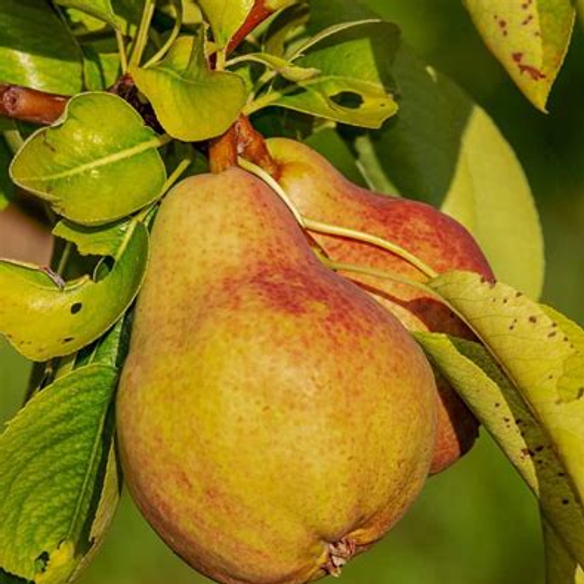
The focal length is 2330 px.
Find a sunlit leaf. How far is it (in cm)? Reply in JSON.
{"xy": [525, 439], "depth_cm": 56.9}
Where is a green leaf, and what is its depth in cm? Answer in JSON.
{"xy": [549, 417], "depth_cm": 54.7}
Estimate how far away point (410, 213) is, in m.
0.60
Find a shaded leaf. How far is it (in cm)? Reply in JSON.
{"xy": [93, 161], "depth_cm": 55.8}
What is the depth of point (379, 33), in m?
0.62
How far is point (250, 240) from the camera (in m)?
0.56
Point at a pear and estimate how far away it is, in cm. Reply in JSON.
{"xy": [265, 395], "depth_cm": 52.1}
